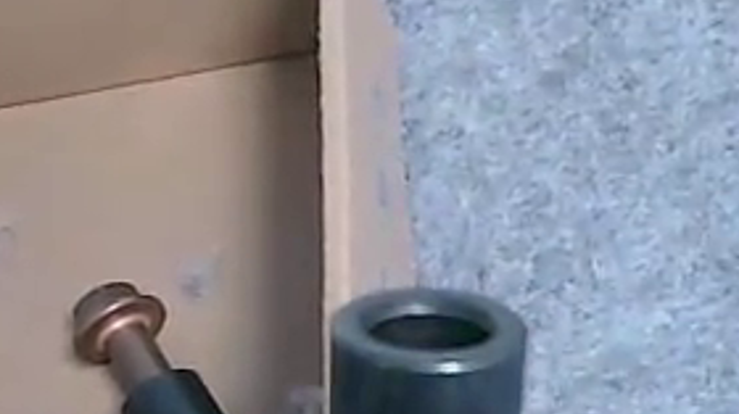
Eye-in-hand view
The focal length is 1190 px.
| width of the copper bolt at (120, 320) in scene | 2 centimeters |
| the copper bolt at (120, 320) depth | 26 centimeters |
